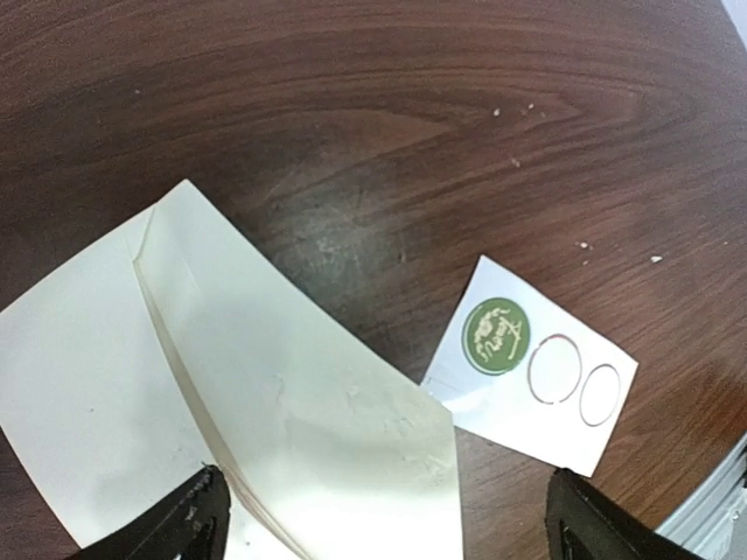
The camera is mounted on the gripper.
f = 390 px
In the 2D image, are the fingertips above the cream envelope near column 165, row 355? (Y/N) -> N
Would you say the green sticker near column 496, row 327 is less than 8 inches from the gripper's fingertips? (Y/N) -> Y
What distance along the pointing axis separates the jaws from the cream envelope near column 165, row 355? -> 4.1 centimeters
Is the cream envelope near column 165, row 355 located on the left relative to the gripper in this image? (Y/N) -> Y
